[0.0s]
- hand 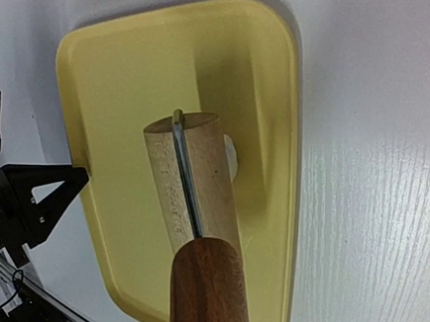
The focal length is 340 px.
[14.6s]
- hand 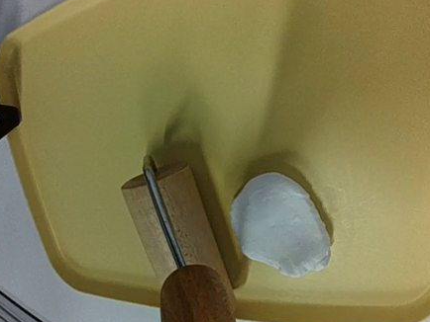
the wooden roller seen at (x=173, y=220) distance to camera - 0.161m
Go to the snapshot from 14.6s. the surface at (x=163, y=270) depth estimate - 0.168m
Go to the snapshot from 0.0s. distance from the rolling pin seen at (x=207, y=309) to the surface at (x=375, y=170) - 0.126m
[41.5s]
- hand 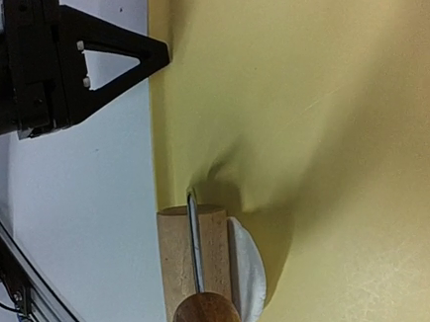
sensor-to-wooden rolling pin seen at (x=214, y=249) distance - 0.171m
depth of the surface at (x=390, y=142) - 0.145m
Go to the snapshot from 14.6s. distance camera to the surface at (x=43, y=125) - 0.220m
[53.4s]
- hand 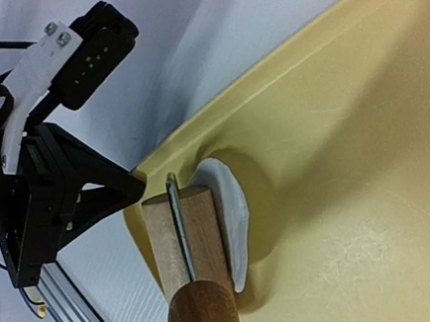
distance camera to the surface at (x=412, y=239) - 0.140m
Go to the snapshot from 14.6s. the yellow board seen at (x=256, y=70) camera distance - 0.155m
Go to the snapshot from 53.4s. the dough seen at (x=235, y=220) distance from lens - 0.178m
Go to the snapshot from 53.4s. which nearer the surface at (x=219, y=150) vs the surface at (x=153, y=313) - The surface at (x=219, y=150)
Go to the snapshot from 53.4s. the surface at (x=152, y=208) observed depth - 0.172m
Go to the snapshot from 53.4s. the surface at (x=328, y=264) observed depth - 0.169m
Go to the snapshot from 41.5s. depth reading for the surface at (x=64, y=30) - 0.162m
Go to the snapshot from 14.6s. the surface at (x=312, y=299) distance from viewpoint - 0.186m
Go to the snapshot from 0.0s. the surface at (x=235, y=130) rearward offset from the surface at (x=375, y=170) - 0.042m
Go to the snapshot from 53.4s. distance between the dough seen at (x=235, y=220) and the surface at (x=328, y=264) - 0.055m
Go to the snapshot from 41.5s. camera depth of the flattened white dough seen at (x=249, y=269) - 0.178m
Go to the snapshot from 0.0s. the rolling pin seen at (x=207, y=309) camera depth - 0.096m
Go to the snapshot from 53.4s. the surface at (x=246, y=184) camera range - 0.191m
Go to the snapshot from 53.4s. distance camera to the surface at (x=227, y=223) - 0.182m
